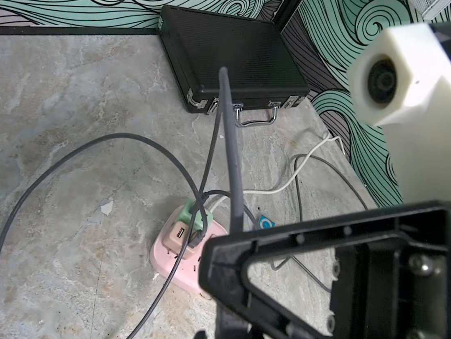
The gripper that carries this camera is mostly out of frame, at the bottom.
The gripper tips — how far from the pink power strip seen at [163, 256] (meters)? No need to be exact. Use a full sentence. The straight-line distance between the gripper tips and the pink power strip seen at [163, 256] is 0.29 m.
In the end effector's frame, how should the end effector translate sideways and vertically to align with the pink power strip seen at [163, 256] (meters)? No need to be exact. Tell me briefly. The gripper should go 0.09 m left and 0.16 m down.
